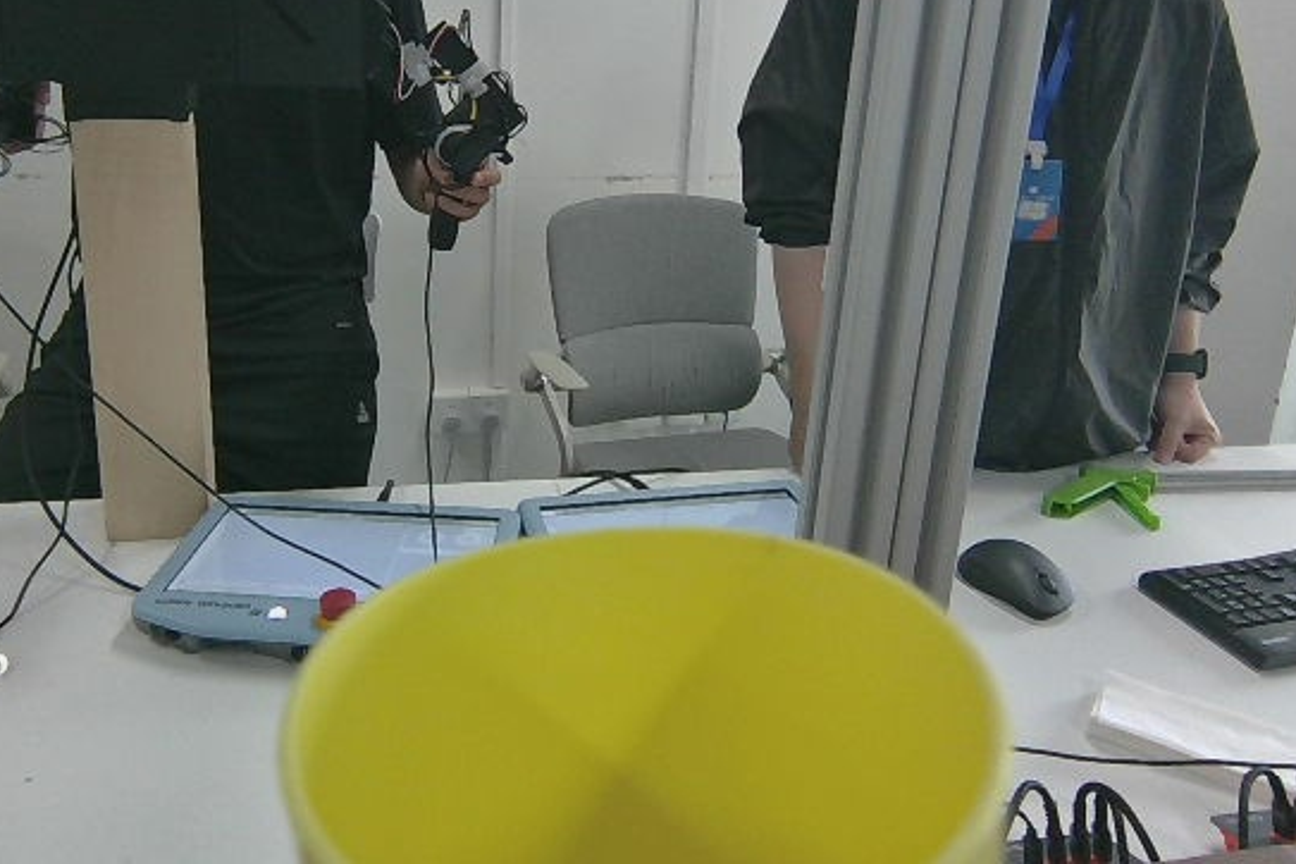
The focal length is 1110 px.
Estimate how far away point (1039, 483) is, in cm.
124.9
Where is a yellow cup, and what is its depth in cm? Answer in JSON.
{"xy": [612, 695], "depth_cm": 16.4}
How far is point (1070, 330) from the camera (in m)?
1.188
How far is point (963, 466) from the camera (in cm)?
44.9
